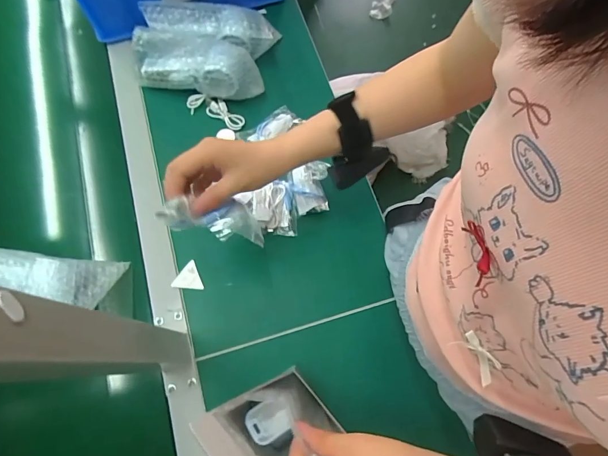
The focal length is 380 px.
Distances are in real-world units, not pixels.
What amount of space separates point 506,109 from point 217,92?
0.467 meters

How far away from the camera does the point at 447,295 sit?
31.2 cm

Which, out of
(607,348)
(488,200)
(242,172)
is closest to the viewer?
(607,348)

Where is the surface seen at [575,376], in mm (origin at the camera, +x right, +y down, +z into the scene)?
(132, 73, 182)

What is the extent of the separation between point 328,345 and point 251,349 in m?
0.101

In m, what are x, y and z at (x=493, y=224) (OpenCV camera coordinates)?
(0.110, -0.002, 0.217)

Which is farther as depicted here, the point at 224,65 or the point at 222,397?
the point at 224,65

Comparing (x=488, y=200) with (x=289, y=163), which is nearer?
(x=488, y=200)

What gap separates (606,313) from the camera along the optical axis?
167 mm

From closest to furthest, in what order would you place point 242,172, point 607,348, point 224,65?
point 607,348 → point 242,172 → point 224,65

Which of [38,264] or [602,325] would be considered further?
[38,264]

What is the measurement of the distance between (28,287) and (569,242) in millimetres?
520

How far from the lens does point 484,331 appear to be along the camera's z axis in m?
0.286

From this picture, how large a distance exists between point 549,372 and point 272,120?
1.585 ft

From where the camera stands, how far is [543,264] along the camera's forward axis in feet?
0.620

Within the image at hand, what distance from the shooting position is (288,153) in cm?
38.3

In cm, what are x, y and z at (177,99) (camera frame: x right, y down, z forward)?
(-21.9, -22.2, 65.4)

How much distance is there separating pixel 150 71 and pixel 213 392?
0.473m

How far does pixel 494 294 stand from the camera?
24.9 cm

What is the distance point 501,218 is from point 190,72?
51.1cm

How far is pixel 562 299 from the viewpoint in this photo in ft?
0.597

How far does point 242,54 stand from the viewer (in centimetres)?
54.3

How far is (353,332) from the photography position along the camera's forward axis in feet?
1.633
